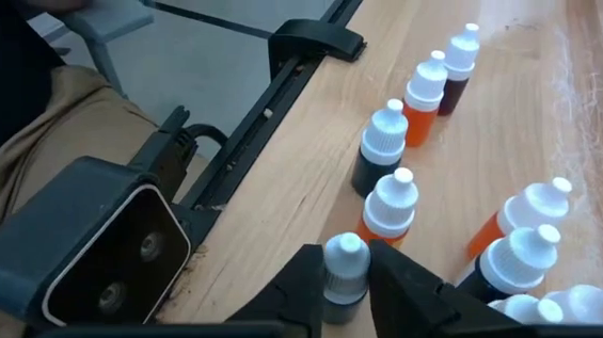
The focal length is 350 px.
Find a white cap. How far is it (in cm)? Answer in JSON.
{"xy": [393, 196], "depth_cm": 11.4}
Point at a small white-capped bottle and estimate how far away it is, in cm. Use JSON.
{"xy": [538, 207], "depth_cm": 11.3}
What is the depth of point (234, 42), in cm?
165.9
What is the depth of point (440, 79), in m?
0.155
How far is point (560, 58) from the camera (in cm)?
24.4
